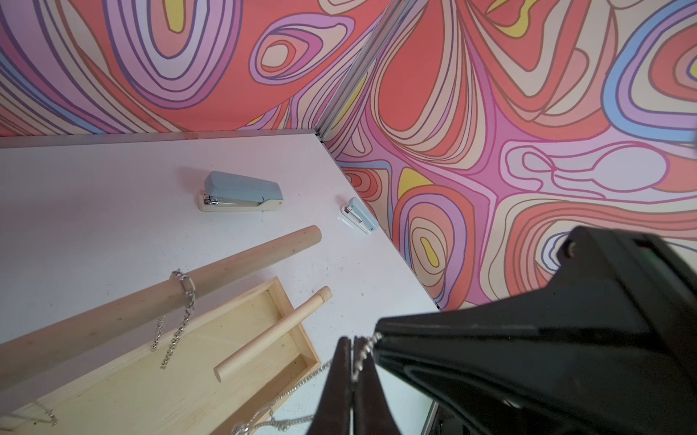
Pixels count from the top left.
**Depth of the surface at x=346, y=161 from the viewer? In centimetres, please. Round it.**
About 83 centimeters

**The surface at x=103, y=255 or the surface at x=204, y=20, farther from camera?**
The surface at x=204, y=20

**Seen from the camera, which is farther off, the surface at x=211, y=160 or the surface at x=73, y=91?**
The surface at x=211, y=160

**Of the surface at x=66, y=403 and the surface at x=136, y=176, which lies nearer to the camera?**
The surface at x=66, y=403

